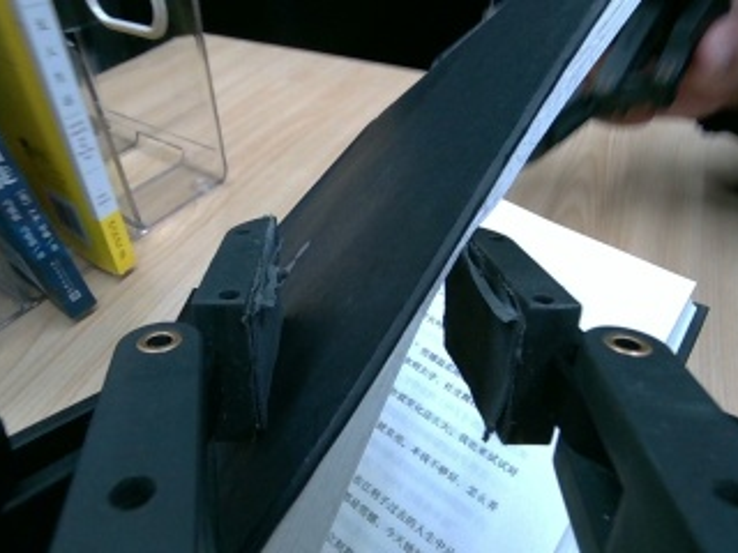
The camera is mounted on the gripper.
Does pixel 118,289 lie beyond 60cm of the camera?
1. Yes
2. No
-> 2
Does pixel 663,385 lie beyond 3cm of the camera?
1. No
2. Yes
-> 2
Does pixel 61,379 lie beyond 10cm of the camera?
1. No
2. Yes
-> 2
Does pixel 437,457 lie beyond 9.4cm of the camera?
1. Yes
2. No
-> 1
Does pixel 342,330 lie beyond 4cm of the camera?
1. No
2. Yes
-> 2
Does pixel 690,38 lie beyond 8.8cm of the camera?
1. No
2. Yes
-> 2
